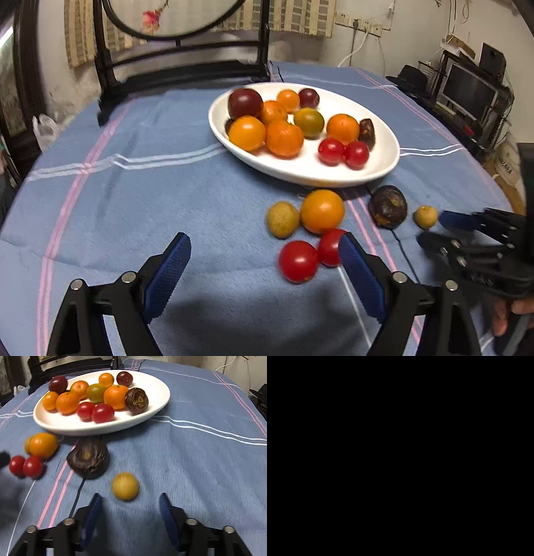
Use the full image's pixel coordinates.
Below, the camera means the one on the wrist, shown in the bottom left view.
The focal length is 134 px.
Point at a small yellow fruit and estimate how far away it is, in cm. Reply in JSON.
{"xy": [125, 486], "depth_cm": 11.4}
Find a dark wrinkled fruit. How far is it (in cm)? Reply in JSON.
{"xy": [88, 457], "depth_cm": 13.3}
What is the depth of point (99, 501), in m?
0.109
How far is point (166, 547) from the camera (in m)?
0.096
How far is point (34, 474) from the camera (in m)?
0.132
